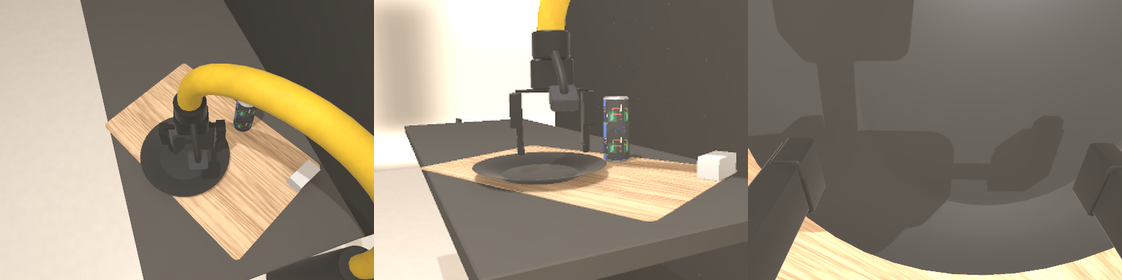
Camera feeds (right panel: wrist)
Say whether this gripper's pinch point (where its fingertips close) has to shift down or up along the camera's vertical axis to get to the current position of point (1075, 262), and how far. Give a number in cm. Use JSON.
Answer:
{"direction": "down", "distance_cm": 8.7}

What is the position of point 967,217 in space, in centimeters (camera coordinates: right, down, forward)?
(2.1, 5.0, 18.2)

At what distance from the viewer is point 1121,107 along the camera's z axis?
142mm

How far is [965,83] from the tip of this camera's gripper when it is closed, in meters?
0.04

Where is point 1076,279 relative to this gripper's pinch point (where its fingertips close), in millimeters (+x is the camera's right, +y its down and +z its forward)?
(112, 106, 120)

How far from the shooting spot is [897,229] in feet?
0.58

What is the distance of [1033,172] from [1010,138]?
0.03m

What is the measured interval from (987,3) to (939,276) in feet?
0.67

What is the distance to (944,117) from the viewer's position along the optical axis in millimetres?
144

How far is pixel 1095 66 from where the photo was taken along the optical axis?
0.13 metres

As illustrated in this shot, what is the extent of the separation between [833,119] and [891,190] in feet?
0.18

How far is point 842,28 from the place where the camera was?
116mm

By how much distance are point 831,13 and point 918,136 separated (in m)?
0.07

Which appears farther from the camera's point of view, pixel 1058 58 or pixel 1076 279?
pixel 1076 279

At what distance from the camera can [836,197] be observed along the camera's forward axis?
0.16 meters

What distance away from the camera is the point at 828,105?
0.13 metres

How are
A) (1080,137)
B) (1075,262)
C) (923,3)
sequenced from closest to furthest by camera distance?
(923,3)
(1080,137)
(1075,262)

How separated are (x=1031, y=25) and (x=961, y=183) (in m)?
0.09

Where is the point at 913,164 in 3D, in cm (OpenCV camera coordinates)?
(-1.2, 1.4, 16.1)

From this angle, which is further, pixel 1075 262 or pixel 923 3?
pixel 1075 262

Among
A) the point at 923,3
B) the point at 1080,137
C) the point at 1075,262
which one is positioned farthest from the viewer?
the point at 1075,262

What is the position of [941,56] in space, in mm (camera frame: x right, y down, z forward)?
(3, -37, 126)

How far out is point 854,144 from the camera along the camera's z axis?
5.87 inches

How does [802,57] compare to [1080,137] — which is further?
[1080,137]

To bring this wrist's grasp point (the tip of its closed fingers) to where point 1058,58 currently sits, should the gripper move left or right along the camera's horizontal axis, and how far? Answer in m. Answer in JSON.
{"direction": "right", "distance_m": 0.048}

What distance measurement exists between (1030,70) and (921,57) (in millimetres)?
50

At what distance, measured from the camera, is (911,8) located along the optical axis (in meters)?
0.12
